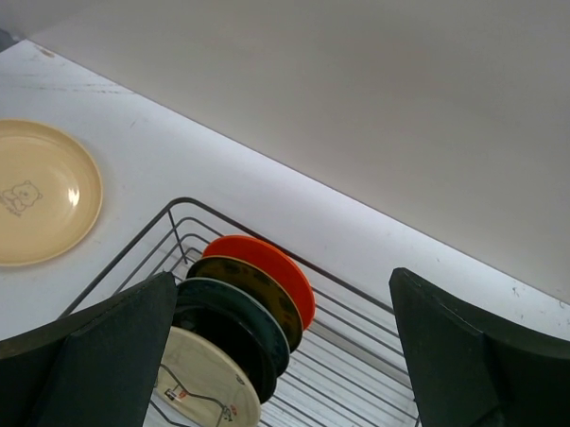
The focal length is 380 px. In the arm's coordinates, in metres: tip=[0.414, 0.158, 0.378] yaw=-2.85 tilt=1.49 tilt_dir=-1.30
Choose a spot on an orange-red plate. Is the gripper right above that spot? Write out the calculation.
Orange-red plate: at (249, 249)
Where the gripper would land: (244, 400)
Error right in the picture ~ -0.007 m
Error up in the picture ~ 0.142 m
Picture right, in the arm's axes = (cos(yaw), sin(yaw)) = (cos(-2.85), sin(-2.85)) = (-0.958, -0.287)
Picture up, in the arm's axes = (-sin(yaw), cos(yaw)) = (0.287, -0.958)
Move = error right * picture right + error up * picture up = -0.007 * (-0.958, -0.287) + 0.142 * (0.287, -0.958) = (0.047, -0.134) m
New position = tip + move = (0.414, 0.158) + (0.047, -0.134) = (0.461, 0.024) m
Length of the move = sqrt(0.047**2 + (-0.134)**2) = 0.142 m
Lined up (within 0.02 m)? 0.142 >= 0.02, so no
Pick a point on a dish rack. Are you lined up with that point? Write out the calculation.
Dish rack: at (343, 399)
Where the gripper would land: (244, 400)
Error right in the picture ~ 0.128 m
Error up in the picture ~ 0.022 m
Picture right, in the arm's axes = (cos(yaw), sin(yaw)) = (cos(-2.85), sin(-2.85)) = (-0.958, -0.287)
Picture up, in the arm's axes = (-sin(yaw), cos(yaw)) = (0.287, -0.958)
Move = error right * picture right + error up * picture up = 0.128 * (-0.958, -0.287) + 0.022 * (0.287, -0.958) = (-0.116, -0.058) m
New position = tip + move = (0.414, 0.158) + (-0.116, -0.058) = (0.298, 0.100) m
Length of the move = sqrt((-0.116)**2 + (-0.058)**2) = 0.130 m
Lined up (within 0.02 m)? 0.130 >= 0.02, so no
